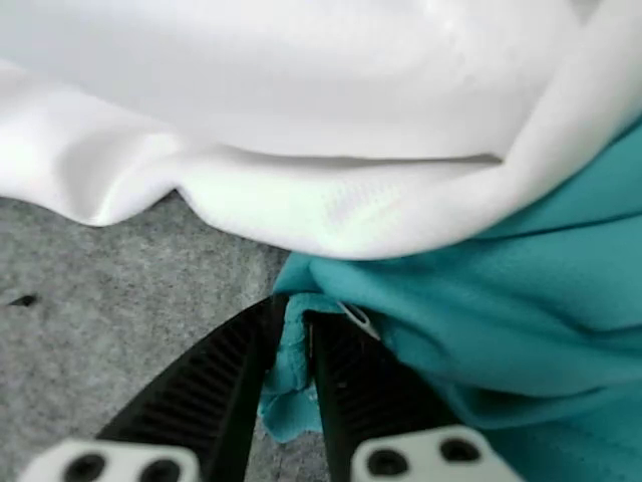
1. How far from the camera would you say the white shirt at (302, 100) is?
Close to 11.0 cm.
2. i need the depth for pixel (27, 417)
Maybe 13.5 cm.
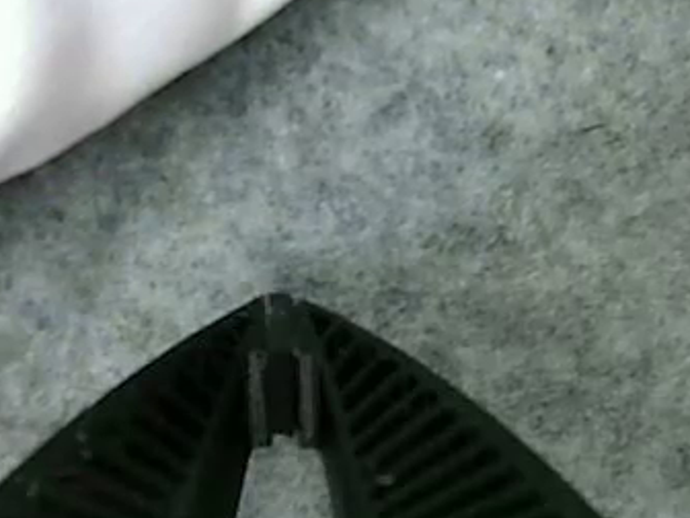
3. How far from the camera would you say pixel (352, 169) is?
Close to 12.3 cm.
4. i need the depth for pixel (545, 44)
Maybe 11.9 cm.
